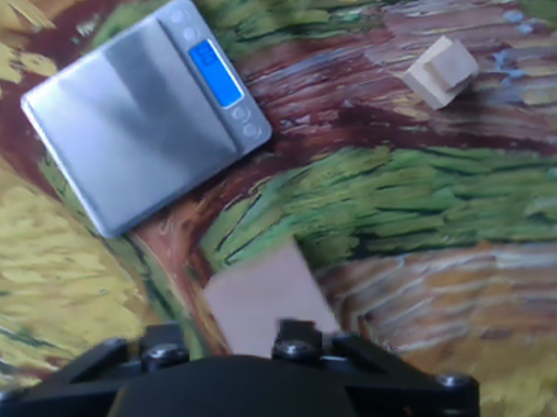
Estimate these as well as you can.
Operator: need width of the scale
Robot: 4.9 inches
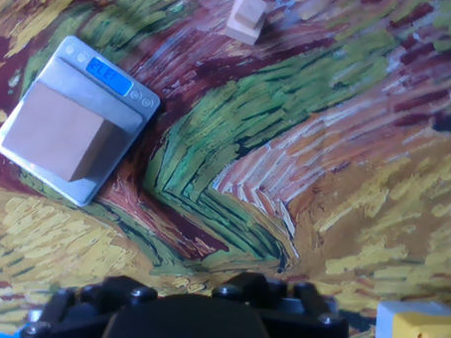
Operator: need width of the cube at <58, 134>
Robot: 2.8 inches
